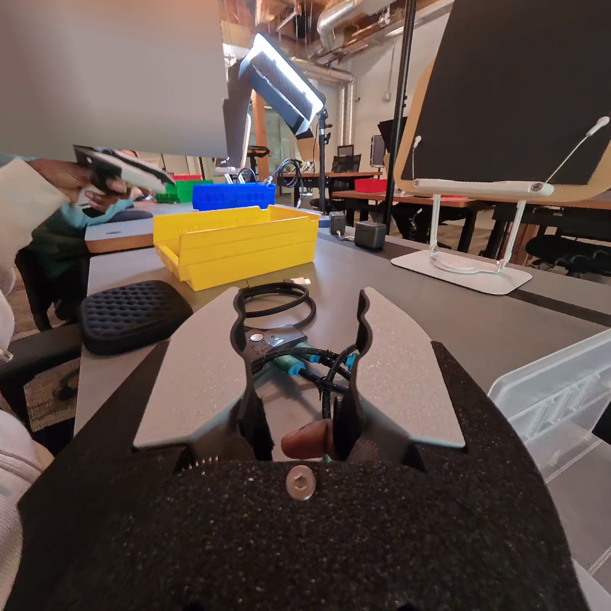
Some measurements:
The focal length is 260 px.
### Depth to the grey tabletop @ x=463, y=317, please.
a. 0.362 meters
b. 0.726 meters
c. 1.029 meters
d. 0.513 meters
a.

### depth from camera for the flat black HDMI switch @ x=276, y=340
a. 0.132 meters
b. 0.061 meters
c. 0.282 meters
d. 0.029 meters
c.

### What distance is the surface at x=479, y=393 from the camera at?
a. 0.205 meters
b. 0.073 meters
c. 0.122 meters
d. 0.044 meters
b.

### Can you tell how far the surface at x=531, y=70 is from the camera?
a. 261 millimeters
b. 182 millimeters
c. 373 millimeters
c.

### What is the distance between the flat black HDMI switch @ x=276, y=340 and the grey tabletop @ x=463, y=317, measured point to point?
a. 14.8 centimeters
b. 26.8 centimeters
b.

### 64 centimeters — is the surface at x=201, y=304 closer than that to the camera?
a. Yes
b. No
a.

